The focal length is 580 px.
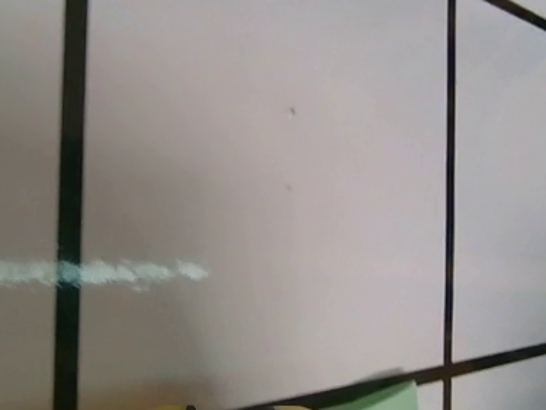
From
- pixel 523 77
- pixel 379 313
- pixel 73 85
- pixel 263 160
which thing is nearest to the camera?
pixel 73 85

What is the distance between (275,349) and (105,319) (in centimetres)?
3.6

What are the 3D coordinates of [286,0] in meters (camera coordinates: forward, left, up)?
(0.113, -0.003, 0.040)

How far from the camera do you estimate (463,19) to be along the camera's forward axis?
15.5 cm

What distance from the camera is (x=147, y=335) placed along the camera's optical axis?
0.298 feet

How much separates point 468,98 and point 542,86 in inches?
1.69

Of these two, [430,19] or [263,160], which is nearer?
[263,160]

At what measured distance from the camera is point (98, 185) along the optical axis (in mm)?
86

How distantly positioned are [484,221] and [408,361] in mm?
47

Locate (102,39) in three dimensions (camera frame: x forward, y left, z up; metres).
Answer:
(0.087, 0.026, 0.025)

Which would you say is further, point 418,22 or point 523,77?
point 523,77

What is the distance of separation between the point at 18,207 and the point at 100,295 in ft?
0.060

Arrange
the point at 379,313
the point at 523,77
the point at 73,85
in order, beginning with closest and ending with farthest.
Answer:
the point at 73,85 → the point at 379,313 → the point at 523,77

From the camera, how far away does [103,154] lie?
8.7 cm

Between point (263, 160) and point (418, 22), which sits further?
point (418, 22)

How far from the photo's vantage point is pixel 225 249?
10.2 centimetres

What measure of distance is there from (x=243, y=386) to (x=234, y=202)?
3.3cm

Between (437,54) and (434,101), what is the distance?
0.039 feet

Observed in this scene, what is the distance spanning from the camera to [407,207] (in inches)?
5.40

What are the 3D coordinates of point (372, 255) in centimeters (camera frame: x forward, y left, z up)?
(12.9, -2.2, -1.1)

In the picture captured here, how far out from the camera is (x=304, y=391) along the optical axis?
0.114m

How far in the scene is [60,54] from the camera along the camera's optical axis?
8.3 cm

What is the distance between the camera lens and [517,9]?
174mm
